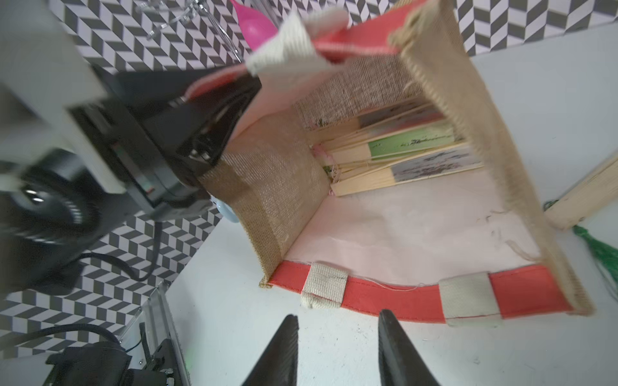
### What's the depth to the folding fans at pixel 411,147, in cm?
25.3 cm

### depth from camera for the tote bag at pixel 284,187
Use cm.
23.8 cm

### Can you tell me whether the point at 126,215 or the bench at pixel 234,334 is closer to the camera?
the point at 126,215

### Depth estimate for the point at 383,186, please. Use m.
0.295 m

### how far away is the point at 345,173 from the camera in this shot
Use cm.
30.5 cm

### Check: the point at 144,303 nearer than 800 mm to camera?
yes

